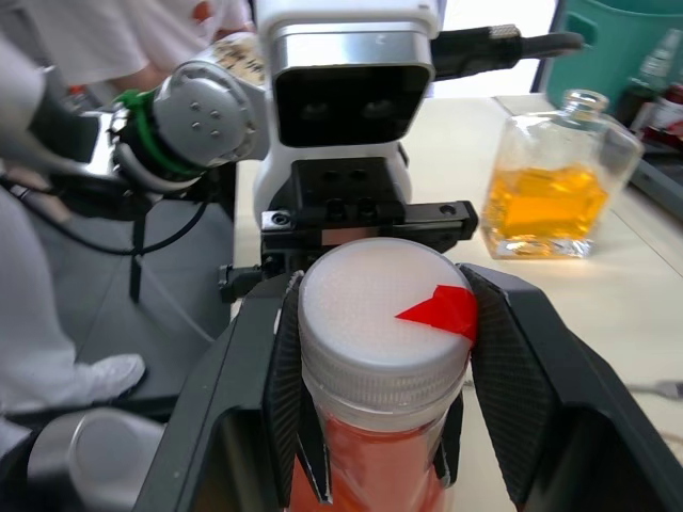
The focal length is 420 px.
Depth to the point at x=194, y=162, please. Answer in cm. 24.5
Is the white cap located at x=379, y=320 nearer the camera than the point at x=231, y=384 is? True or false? false
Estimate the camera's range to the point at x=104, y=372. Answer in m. 0.974
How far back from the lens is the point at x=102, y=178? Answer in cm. 26.4
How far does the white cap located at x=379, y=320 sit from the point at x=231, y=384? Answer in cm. 3.3
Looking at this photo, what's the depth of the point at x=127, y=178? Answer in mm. 266
